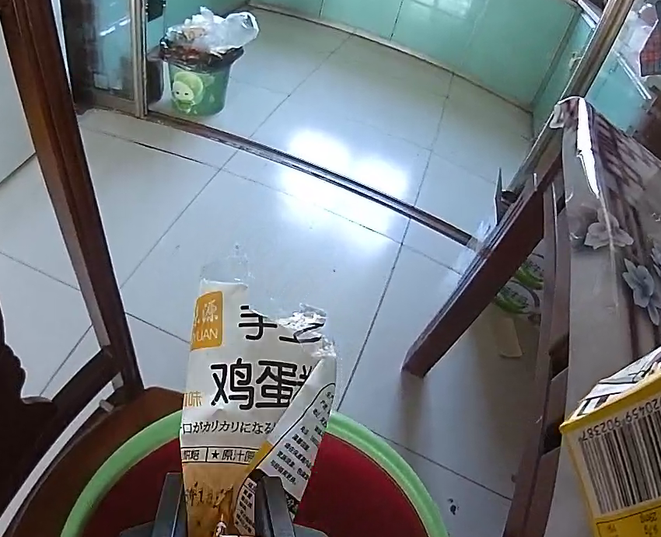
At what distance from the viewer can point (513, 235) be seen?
78.2cm

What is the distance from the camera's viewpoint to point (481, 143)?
200.2cm

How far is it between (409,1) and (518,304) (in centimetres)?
178.6

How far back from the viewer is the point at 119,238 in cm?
117.3

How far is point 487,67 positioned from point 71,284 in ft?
7.71

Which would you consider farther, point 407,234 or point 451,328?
point 407,234

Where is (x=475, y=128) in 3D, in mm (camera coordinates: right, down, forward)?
(687, -657, 2083)

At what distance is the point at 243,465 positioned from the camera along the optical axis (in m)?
0.10

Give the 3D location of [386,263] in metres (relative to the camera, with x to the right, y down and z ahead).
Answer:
(0.157, -0.018, 1.340)

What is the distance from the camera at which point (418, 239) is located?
144.4 cm

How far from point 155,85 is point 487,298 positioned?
1.32m

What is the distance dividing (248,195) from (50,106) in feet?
3.69

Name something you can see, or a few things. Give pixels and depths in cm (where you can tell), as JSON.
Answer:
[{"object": "crumpled snack wrapper", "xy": [257, 395], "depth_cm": 10.6}, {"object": "carton", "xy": [649, 517]}, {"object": "bin", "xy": [432, 535], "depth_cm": 25.6}]

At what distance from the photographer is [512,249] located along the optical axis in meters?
0.80

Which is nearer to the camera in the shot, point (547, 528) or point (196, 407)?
point (196, 407)

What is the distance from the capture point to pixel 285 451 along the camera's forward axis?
0.11 metres

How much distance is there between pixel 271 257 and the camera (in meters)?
1.25

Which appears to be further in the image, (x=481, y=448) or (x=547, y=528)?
(x=481, y=448)
